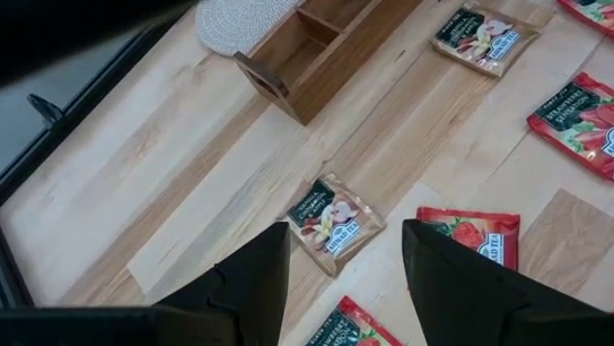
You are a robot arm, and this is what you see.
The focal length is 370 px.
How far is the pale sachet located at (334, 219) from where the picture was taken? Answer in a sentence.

The distance from the camera to the pale sachet located at (334, 219) is 314 mm.

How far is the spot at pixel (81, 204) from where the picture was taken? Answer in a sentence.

The distance from the camera to the spot at pixel (81, 204) is 433 mm.

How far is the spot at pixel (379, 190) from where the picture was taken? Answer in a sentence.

The distance from the camera to the spot at pixel (379, 190) is 316 mm.

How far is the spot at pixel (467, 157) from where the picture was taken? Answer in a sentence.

The distance from the camera to the spot at pixel (467, 157) is 301 mm.

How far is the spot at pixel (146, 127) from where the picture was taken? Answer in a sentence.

The distance from the camera to the spot at pixel (146, 127) is 446 mm.

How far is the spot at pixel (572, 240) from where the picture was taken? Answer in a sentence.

The distance from the camera to the spot at pixel (572, 240) is 253 mm.

